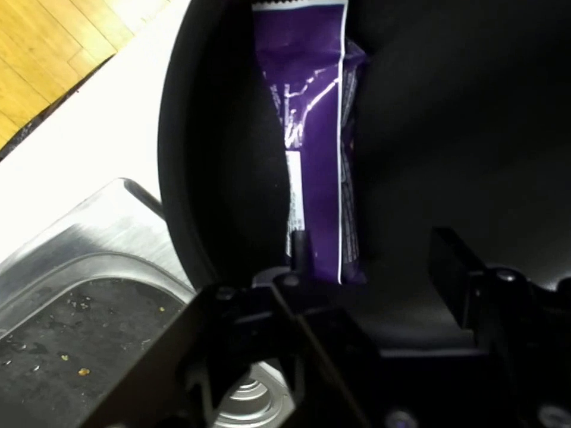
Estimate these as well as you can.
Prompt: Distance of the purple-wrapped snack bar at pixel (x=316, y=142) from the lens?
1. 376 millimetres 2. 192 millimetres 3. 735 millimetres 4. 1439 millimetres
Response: 2

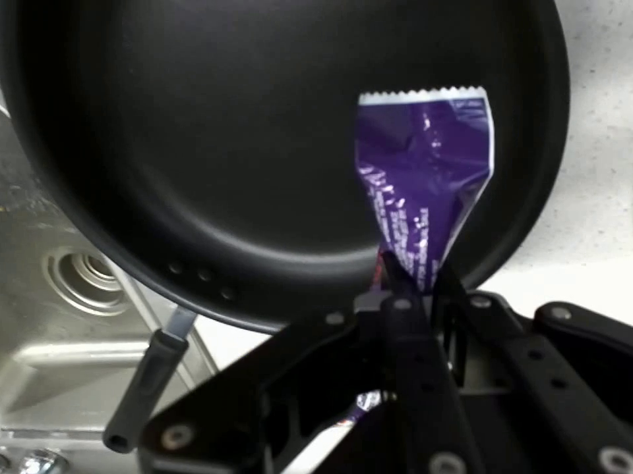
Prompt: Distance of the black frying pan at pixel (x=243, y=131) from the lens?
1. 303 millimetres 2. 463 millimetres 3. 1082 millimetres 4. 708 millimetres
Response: 1

